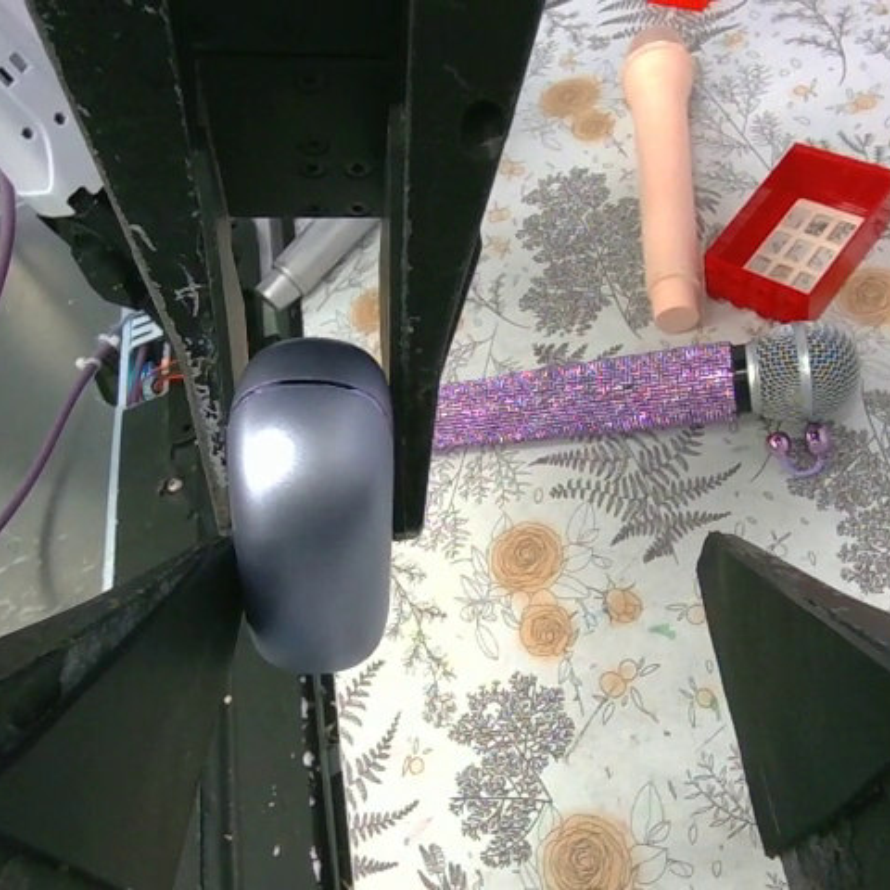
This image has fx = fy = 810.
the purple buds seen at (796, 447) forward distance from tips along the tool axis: 18.2 cm
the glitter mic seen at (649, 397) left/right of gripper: right
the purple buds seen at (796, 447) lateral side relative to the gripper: right
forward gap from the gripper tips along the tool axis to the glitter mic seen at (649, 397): 19.9 cm
